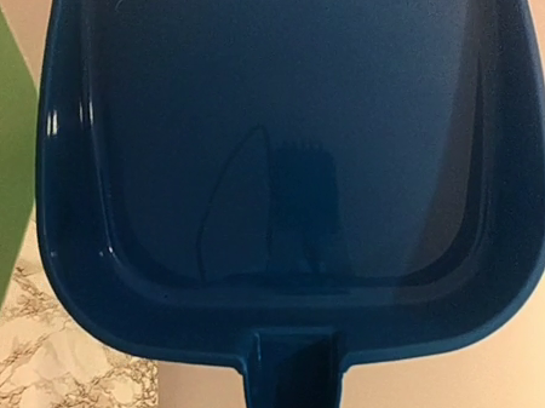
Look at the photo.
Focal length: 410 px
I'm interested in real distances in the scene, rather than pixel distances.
distance from the spot at pixel column 251, row 87 to the spot at pixel column 121, row 390 ... 71 cm
depth at the spot at pixel column 280, row 287 ... 10 cm
sensor-to-spot at pixel column 33, row 98 distance ... 17 cm
est. distance the spot at pixel column 33, row 98 to the spot at pixel column 280, row 287 ... 16 cm
the spot at pixel column 471, row 194 range from camera ... 9 cm
